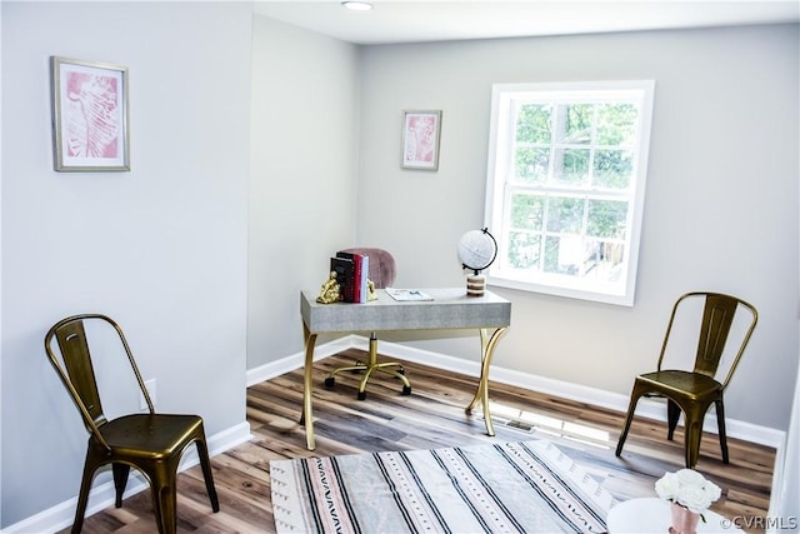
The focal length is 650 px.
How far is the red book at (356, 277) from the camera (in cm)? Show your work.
Endpoints: (354, 252), (354, 303)
Physical span ≈ 26.3 cm
Apparent span = 303 - 252 = 51 px
Depth = focal length · physical span / apparent span = 650 · 26.3 / 51 = 335.2 cm
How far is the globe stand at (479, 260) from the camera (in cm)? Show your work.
Endpoints: (469, 231), (483, 295)
Physical span ≈ 37.2 cm
Apparent span = √((483 - 469)² + (295 - 231)²) = 66 px
Depth = focal length · physical span / apparent span = 650 · 37.2 / 66 = 366.4 cm
